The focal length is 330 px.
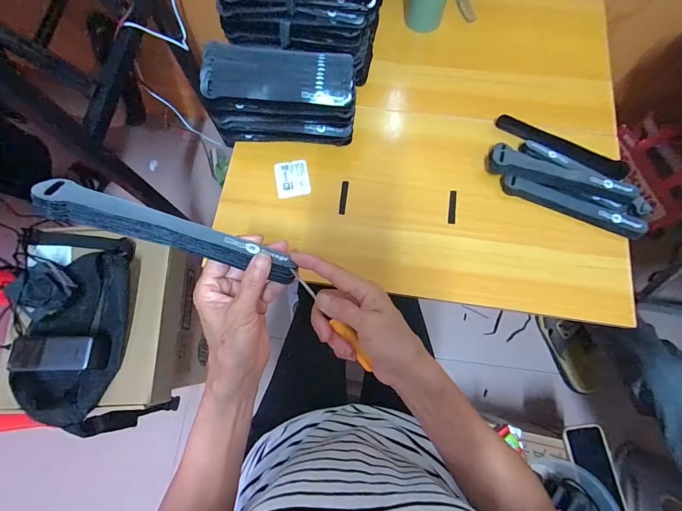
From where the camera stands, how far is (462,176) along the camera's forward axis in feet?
1.642

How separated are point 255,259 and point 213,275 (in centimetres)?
4.5

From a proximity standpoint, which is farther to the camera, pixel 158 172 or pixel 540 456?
pixel 158 172

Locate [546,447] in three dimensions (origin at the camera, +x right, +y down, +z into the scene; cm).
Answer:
(43.5, 40.6, 69.4)

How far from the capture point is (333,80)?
1.450 ft

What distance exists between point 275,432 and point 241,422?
6.81 inches

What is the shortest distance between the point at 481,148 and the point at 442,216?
0.134 m

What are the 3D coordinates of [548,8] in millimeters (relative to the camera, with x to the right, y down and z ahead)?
(358, -427, 567)

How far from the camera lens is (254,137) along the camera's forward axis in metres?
0.517

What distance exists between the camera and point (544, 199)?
47.8cm

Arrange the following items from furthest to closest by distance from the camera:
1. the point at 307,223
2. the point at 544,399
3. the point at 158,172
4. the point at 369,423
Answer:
the point at 158,172, the point at 544,399, the point at 307,223, the point at 369,423

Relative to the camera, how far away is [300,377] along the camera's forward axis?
0.552 metres

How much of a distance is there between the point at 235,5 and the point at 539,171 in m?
0.476

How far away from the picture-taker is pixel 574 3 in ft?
1.850

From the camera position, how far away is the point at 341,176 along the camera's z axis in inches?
19.76

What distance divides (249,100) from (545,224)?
45.0 cm

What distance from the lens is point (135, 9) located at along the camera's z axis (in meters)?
0.599

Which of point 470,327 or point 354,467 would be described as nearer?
point 354,467

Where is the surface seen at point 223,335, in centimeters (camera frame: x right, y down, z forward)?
(-9.7, 6.6, 27.0)

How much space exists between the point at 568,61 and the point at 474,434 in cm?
59.9

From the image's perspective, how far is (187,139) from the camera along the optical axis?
3.646ft

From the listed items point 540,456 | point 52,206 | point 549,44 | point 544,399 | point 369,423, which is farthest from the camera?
point 544,399

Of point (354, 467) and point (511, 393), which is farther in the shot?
point (511, 393)
